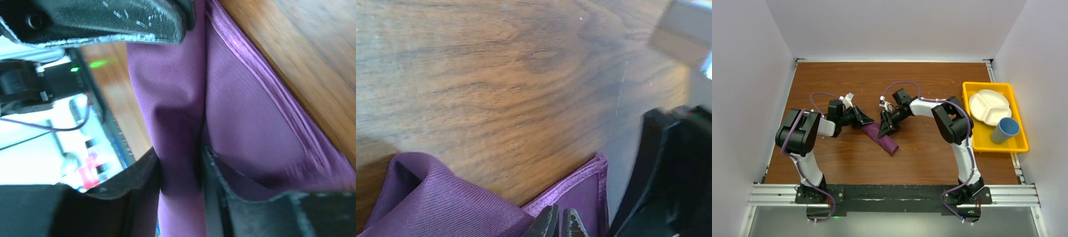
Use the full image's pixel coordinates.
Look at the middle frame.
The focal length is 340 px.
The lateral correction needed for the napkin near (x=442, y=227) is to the left.
